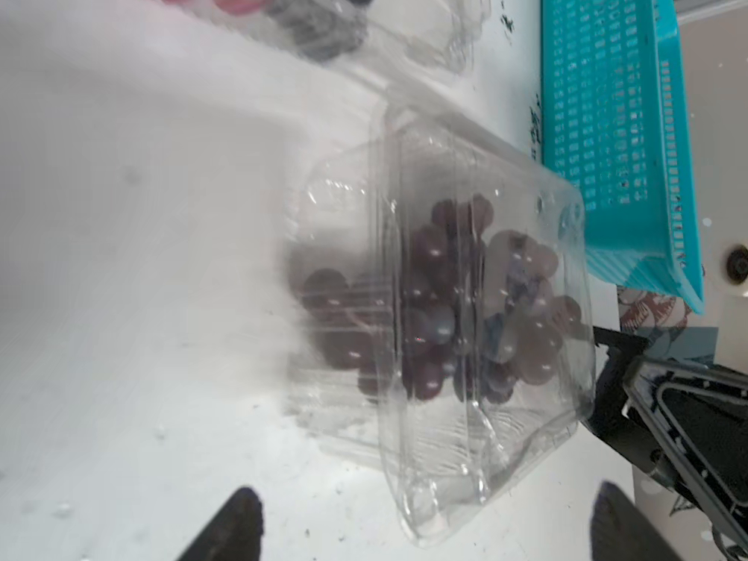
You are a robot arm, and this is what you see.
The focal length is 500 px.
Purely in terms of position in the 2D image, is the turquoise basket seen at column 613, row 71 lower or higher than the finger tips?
Higher.
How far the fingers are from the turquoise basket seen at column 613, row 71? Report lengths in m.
0.401 m.
